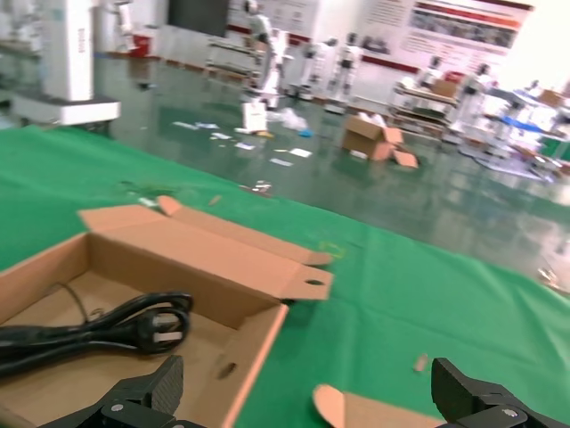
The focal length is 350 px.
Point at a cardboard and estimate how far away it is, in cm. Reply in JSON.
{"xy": [343, 409], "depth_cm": 32.0}
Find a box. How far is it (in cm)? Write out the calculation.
Location: (375, 140)
Endpoints: (346, 132), (394, 147)
Size in the image = sqrt((394 - 346)^2 + (147 - 132)^2) = 50 px
Real size ≈ 58.8 cm
Distance from the camera = focal length * real size / size in the image = 350 * 58.8 / 50 = 411.6 cm
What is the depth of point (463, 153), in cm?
522.5
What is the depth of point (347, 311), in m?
0.456
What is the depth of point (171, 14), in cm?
578.4
